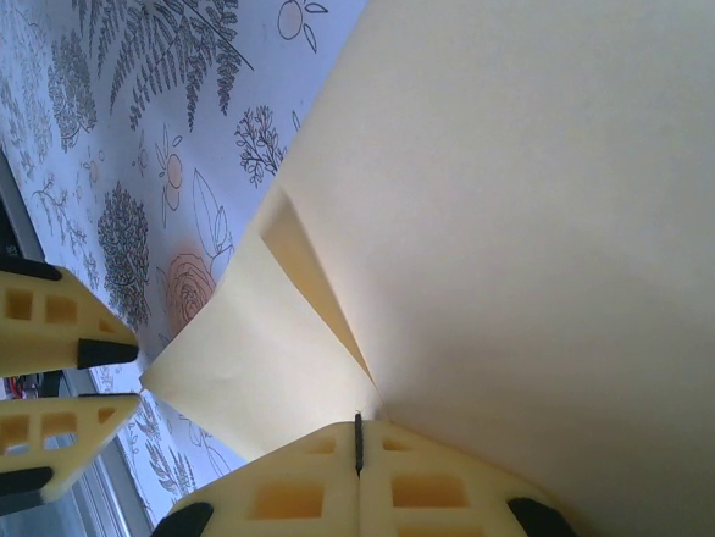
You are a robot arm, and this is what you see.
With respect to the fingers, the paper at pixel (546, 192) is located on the right.
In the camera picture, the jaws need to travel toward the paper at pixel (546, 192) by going up.
